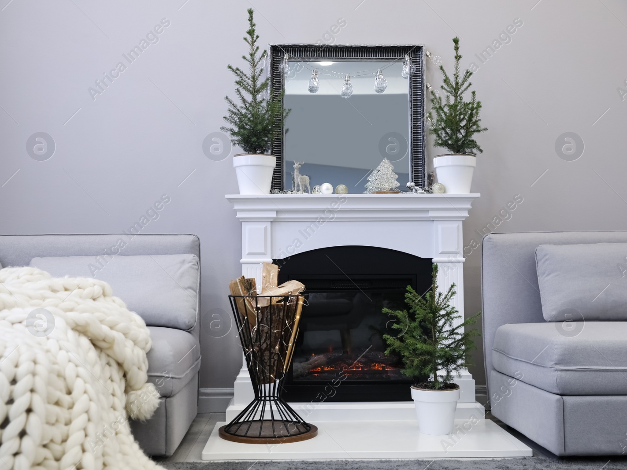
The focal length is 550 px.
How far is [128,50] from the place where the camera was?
295cm

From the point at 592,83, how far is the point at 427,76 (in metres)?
0.91

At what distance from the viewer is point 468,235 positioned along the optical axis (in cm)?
297

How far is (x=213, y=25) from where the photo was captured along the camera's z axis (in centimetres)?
297

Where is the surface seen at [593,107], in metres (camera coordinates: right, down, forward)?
(1.53, -0.69, 3.04)

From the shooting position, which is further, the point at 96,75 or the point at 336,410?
the point at 96,75

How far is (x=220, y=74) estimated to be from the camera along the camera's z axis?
116 inches

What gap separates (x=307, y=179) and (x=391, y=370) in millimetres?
1036

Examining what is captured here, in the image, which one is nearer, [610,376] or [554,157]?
[610,376]

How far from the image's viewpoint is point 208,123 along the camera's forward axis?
2.95 meters

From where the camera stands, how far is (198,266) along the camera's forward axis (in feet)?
8.24

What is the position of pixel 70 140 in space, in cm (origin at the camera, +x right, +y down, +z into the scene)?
(-130, -50, 293)

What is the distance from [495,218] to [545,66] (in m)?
0.88

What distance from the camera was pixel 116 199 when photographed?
9.59ft

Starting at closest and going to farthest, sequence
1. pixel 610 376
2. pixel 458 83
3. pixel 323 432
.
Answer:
pixel 610 376, pixel 323 432, pixel 458 83

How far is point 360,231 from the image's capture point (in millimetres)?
2668

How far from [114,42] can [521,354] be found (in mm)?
2525

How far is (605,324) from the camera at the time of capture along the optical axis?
2.20 metres

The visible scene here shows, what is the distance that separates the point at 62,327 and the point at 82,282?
1.16 ft

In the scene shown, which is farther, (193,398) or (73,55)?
(73,55)

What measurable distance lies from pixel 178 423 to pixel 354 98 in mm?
1857

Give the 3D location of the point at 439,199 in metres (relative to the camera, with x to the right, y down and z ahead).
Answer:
(0.60, -0.17, 2.64)

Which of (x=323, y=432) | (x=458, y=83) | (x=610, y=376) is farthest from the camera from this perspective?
(x=458, y=83)
